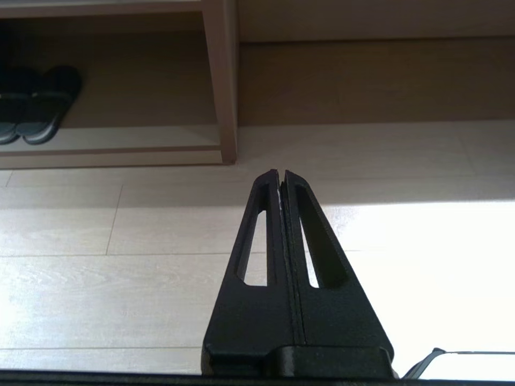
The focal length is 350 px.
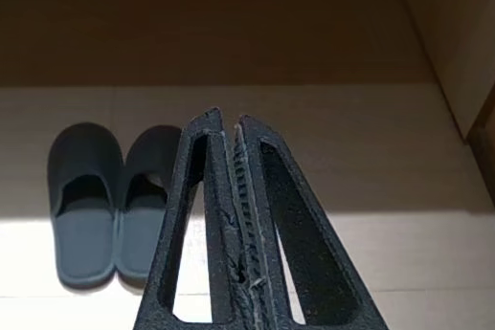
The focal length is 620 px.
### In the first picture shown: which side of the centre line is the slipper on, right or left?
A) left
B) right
A) left

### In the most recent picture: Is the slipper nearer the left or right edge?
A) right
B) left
B) left

